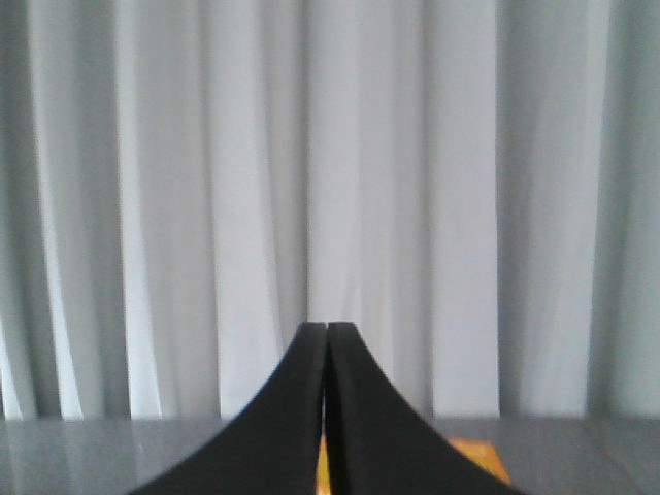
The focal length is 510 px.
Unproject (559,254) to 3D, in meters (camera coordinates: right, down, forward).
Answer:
(0.313, 0.025, 0.688)

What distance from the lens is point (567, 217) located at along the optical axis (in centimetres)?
68.0

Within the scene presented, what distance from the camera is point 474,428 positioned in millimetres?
705

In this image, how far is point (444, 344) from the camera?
71.9 cm

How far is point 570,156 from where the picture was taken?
67.1 centimetres

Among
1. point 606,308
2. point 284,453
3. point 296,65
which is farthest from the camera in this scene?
point 606,308

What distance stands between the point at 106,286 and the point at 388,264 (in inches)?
16.18

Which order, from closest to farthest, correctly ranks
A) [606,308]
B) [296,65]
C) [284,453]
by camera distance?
[284,453], [296,65], [606,308]

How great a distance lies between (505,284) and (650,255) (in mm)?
186

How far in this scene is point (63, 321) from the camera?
724 millimetres

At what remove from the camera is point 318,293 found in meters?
0.712

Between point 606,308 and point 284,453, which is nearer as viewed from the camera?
point 284,453

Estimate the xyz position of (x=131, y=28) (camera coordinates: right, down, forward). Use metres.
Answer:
(-0.252, -0.267, 0.661)

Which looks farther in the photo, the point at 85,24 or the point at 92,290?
the point at 92,290

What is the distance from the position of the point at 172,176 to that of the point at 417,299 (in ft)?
1.270

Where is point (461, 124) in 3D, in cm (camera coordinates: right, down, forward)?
(17.7, -14.6, 67.0)

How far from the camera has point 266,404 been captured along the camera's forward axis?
0.252 ft

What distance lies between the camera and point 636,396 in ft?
2.422

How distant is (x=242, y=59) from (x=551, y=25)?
0.399 m

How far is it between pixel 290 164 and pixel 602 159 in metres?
0.425

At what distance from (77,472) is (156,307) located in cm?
22.2

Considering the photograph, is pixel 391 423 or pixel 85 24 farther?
pixel 85 24

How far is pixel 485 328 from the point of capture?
27.87 inches
